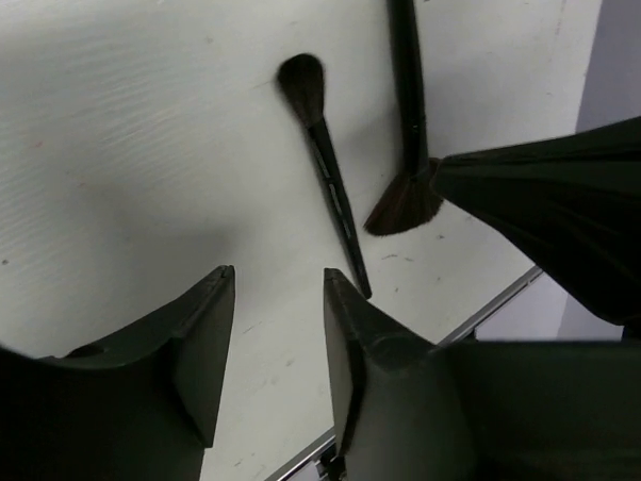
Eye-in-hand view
how far ahead along the gripper direction is the brush at x=301, y=73
Measure in centimetres. No need to be exact. Looks like 9 cm.
Does the extended centerline of the gripper come within 4 cm of the brush at x=301, y=73? Write 1 for yes and 0 for no. 1
